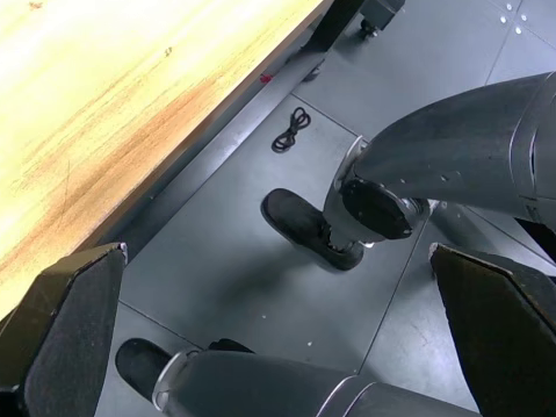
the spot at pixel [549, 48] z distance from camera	102.6 cm
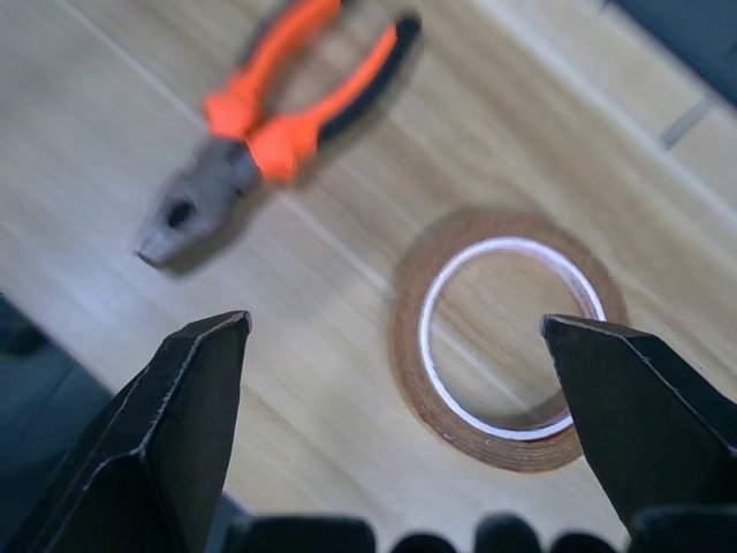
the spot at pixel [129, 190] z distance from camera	17.6 cm
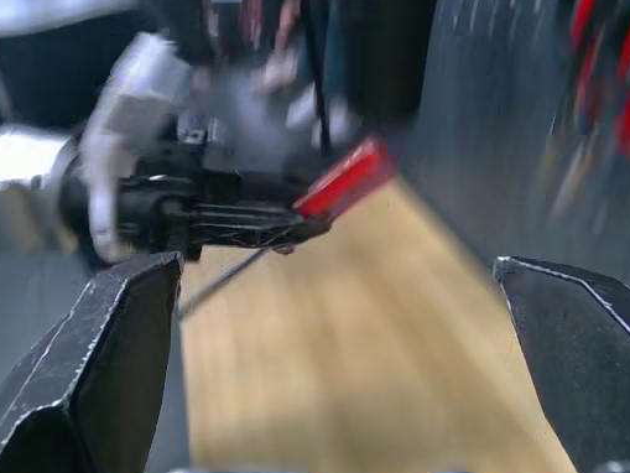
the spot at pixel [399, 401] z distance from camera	36.0 cm
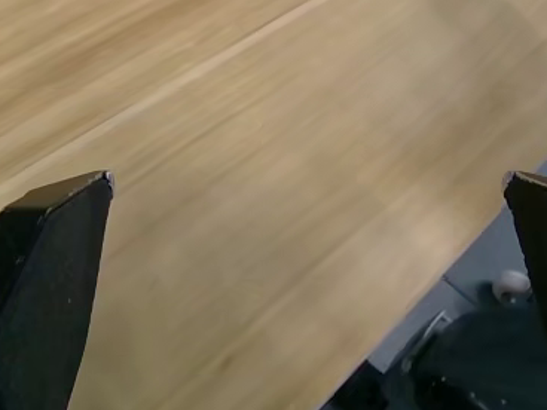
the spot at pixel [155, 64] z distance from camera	19.3 cm
